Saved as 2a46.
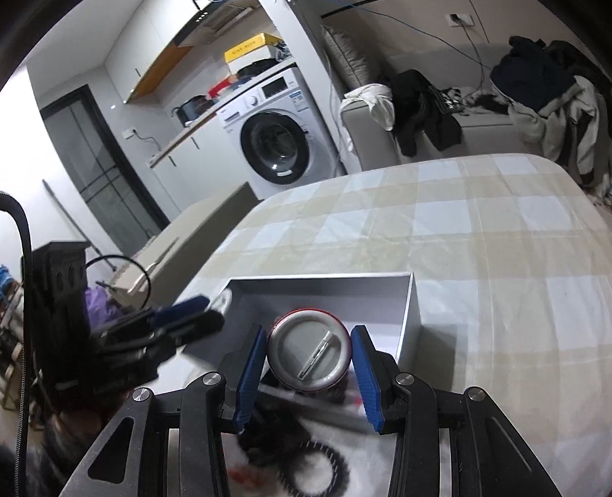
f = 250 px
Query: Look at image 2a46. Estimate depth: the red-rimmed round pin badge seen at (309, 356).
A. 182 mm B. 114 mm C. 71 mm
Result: B.
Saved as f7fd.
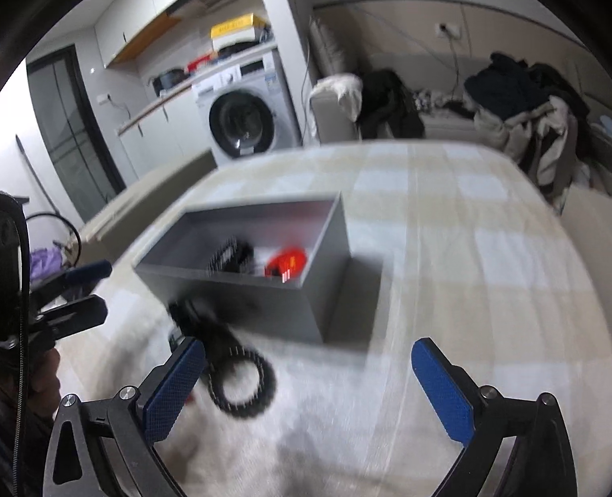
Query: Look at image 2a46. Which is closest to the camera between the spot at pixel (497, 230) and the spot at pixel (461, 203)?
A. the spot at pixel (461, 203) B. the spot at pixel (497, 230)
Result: B.
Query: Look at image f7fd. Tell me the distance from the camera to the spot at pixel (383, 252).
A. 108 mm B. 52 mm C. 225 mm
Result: C.
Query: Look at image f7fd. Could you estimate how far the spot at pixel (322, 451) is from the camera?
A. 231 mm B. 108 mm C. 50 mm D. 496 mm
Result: B.
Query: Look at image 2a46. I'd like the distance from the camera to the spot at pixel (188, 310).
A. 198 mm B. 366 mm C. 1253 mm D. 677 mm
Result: A.
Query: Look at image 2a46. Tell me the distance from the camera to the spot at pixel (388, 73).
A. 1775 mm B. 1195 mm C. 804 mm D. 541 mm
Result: B.
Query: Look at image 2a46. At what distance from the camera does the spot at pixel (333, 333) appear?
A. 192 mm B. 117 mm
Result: B.
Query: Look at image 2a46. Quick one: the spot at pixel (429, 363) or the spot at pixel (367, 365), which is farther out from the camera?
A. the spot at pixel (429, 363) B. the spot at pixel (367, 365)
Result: A.
